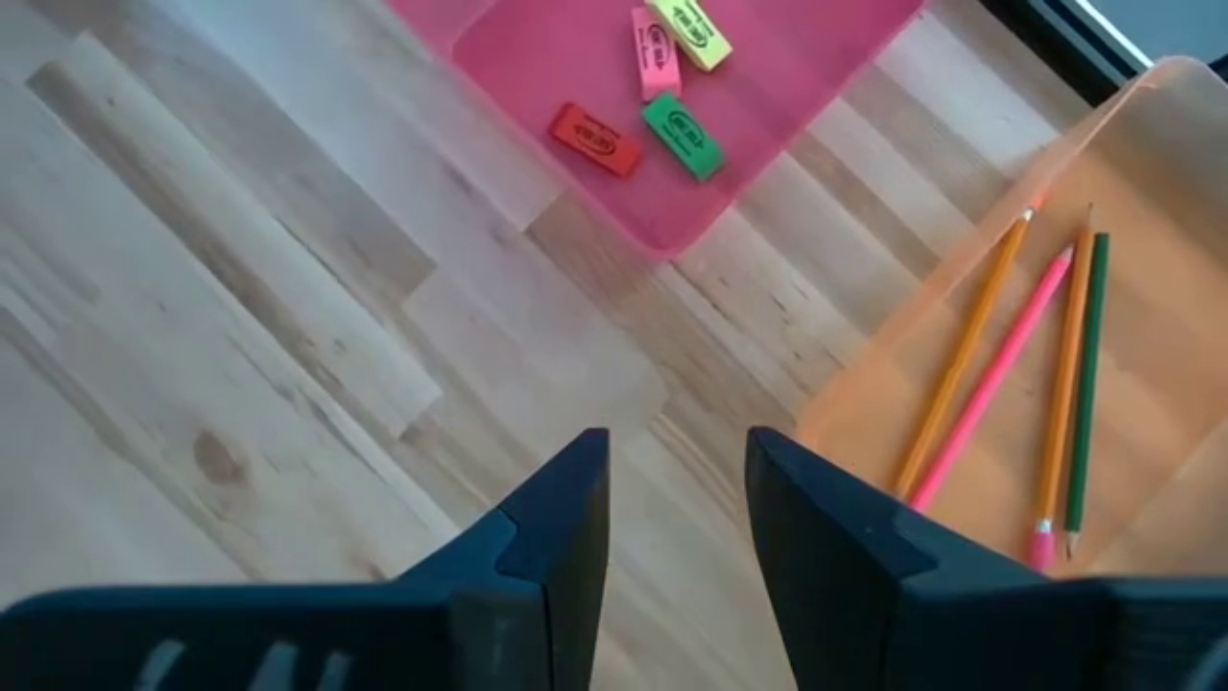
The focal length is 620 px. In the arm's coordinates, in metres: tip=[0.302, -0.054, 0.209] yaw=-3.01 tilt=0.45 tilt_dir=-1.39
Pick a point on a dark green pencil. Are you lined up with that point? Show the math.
Dark green pencil: pixel (1094, 315)
Where the gripper would land: (655, 422)
Offset right in the picture ≈ 0.237 m
Offset up in the picture ≈ 0.058 m
Picture right, in the arm's axes = (cos(yaw), sin(yaw)) = (cos(-3.01), sin(-3.01)) = (-0.991, -0.131)
Picture up, in the arm's axes = (-sin(yaw), cos(yaw)) = (0.131, -0.991)
Move = offset right × picture right + offset up × picture up = 0.237 × (-0.991, -0.131) + 0.058 × (0.131, -0.991) = (-0.227, -0.089) m
Target = tip + move = (0.302, -0.054) + (-0.227, -0.089) = (0.075, -0.143) m
Length of the move = √((-0.227)² + (-0.089)²) = 0.244 m
Lined up (within 0.02 m)? 0.244 ≥ 0.02, so no
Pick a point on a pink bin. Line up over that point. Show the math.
Pink bin: pixel (543, 50)
Where the gripper would land: (655, 422)
Offset right in the picture ≈ -0.062 m
Offset up in the picture ≈ 0.202 m
Picture right, in the arm's axes = (cos(yaw), sin(yaw)) = (cos(-3.01), sin(-3.01)) = (-0.991, -0.131)
Picture up, in the arm's axes = (-sin(yaw), cos(yaw)) = (0.131, -0.991)
Move = offset right × picture right + offset up × picture up = -0.062 × (-0.991, -0.131) + 0.202 × (0.131, -0.991) = (0.088, -0.192) m
Target = tip + move = (0.302, -0.054) + (0.088, -0.192) = (0.390, -0.246) m
Length of the move = √(0.088² + (-0.192)²) = 0.211 m
Already lined up (within 0.02 m)? 0.211 ≥ 0.02, so no
